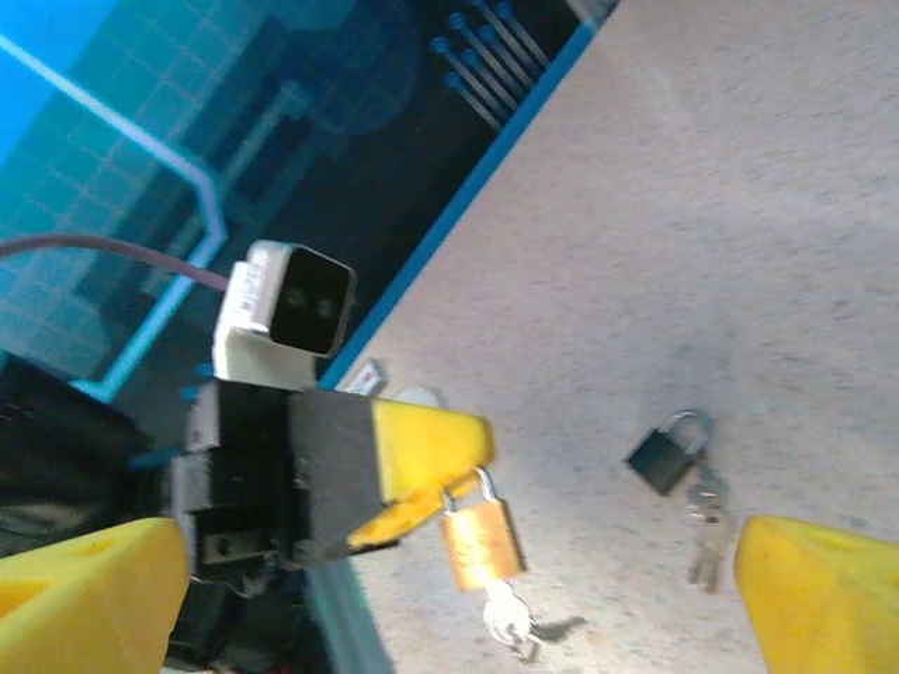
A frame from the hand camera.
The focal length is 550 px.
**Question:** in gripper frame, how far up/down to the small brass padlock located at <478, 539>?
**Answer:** down 6.4 centimetres

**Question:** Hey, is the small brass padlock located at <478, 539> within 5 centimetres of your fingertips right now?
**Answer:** no

